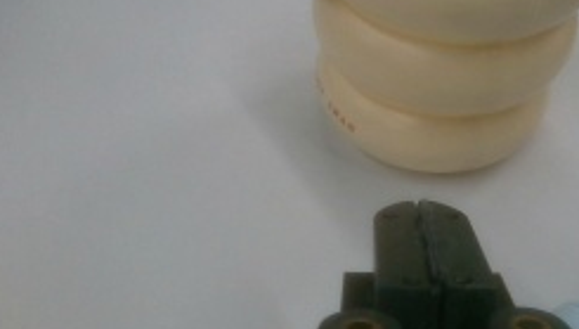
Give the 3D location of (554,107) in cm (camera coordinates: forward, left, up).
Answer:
(23.9, -13.0, 2.9)

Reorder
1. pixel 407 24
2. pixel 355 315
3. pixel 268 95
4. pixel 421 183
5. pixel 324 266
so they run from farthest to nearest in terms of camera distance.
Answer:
pixel 268 95 → pixel 421 183 → pixel 324 266 → pixel 407 24 → pixel 355 315

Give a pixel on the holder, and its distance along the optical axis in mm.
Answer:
(450, 55), 170 mm

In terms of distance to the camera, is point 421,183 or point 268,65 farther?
point 268,65

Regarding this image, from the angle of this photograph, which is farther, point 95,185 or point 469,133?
point 95,185

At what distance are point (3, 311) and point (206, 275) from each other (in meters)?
0.070

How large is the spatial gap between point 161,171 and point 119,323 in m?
0.069

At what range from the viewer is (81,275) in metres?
0.201

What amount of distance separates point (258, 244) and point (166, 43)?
0.138 meters

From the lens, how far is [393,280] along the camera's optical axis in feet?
0.265

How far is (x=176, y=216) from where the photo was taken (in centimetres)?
21.5

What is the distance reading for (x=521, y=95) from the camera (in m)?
0.182

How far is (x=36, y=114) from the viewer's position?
0.853 feet

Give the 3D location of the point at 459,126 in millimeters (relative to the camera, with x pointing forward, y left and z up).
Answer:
(194, -66, 15)

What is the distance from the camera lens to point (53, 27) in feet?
0.998

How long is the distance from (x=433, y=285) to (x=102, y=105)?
217 millimetres

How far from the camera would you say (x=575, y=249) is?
0.187 meters

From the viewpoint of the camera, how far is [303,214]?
0.210 metres
